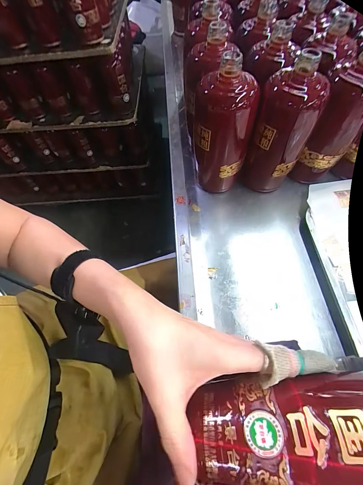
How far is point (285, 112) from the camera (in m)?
0.300
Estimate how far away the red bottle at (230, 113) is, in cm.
34.8
